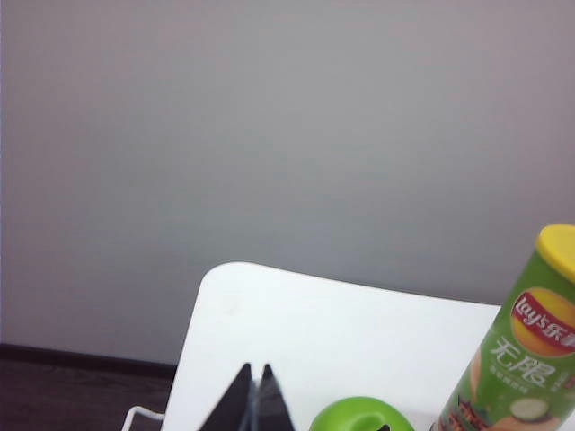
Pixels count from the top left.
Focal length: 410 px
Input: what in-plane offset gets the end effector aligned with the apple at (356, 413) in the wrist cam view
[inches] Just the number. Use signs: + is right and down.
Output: [2.0, 6.8]
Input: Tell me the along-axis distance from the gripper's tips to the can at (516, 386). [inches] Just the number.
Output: 4.4
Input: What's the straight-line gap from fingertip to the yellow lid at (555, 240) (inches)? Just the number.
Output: 8.8
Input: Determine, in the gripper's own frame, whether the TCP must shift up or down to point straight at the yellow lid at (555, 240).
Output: down
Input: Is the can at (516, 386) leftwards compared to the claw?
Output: no
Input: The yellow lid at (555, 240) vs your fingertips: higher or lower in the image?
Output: higher
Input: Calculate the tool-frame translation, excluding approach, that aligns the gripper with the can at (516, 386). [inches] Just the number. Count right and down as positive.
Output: [5.8, 5.6]
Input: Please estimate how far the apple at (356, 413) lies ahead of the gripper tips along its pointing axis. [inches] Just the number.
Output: 4.5
